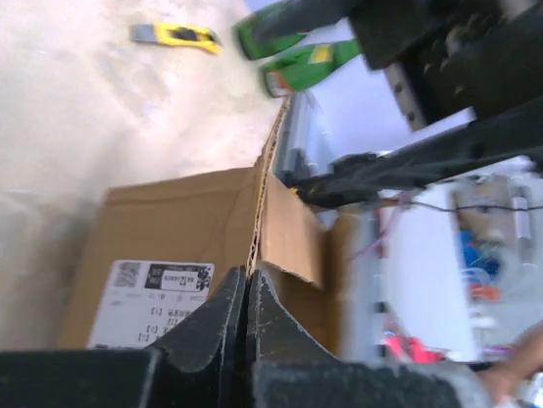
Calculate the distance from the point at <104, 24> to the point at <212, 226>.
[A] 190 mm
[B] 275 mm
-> B
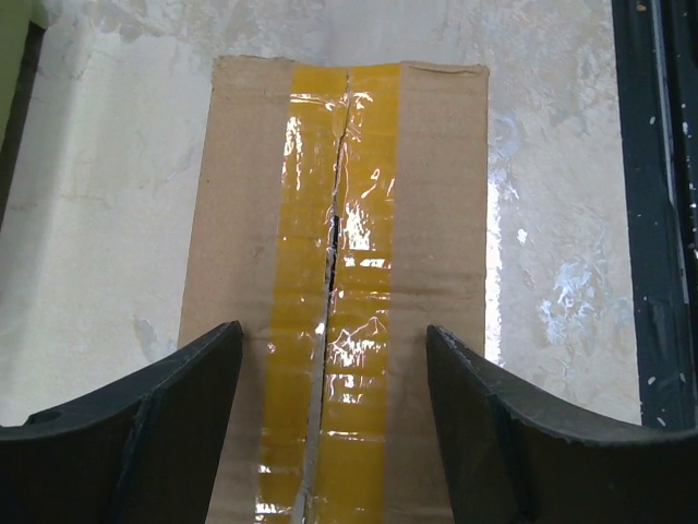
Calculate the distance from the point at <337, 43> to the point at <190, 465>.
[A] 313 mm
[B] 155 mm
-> A
